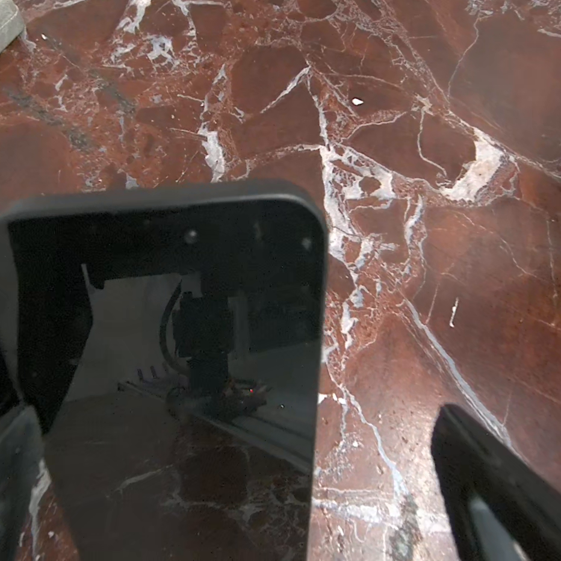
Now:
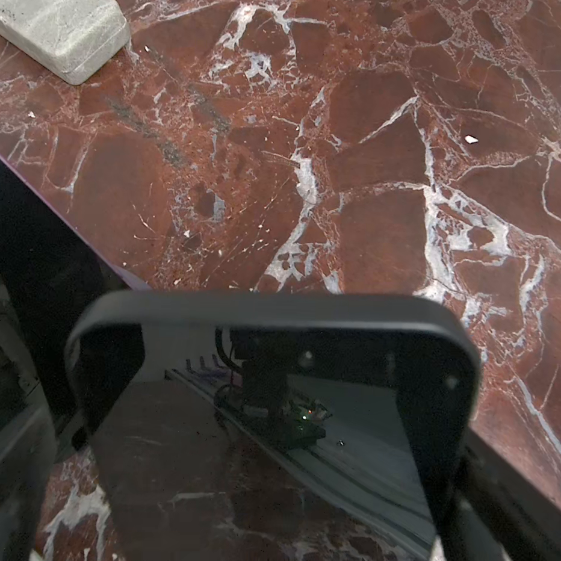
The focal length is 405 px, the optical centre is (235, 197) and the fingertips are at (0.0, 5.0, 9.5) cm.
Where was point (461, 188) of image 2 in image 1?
[351, 144]
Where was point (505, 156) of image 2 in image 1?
[386, 114]
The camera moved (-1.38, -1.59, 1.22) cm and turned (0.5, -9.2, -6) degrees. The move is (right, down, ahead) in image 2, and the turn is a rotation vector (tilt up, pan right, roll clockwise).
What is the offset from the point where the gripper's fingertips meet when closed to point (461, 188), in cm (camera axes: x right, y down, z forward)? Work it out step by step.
In image 1: (351, 144)
Lens distortion: small
Corrected for the turn = (351, 144) rotated by (-0.5, 9.2, 6) degrees = (430, 161)
Parallax in x = 430 - 461 = -31 px
Pixels from centre = 430 - 235 = 195 px
Depth = (focal length * move right - pixels from centre * move ahead) / parallax = (405 * (-1.38) - 195 * 1.22) / (-31) = (-558.9 - 237.9) / (-31) = -796.8 / (-31) = 25.7 cm
Right of the camera = (x - centre x) * depth / focal length = (461 - 235) * 25.7 / 405 = 14.3 cm
Down from the camera = (y - centre y) * depth / focal length = (188 - 197) * 25.7 / 405 = -0.6 cm
From the fingertips = (right, down, depth) - fingertips = (14.3, -0.6, 25.7) - (0.0, 5.0, 9.5) = (14.3, -5.6, 16.2) cm
Would closing now pinch that exact spot? no
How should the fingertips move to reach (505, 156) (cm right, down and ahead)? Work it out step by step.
In image 1: (386, 114)
Lens distortion: small
Corrected for the turn = (386, 114) rotated by (-0.5, 9.2, 6) degrees = (474, 132)
Parallax in x = 474 - 505 = -31 px
Pixels from centre = 474 - 235 = 239 px
Depth = (focal length * move right - pixels from centre * move ahead) / parallax = (405 * (-1.38) - 239 * 1.22) / (-31) = (-558.9 - 291.58) / (-31) = -850.48 / (-31) = 27.4 cm
Right of the camera ≈ 18.3 cm
Down from the camera ≈ -2.6 cm
From the fingertips = (right, down, depth) - fingertips = (18.3, -2.6, 27.4) - (0.0, 5.0, 9.5) = (18.3, -7.6, 17.9) cm
Would closing now pinch that exact spot? no
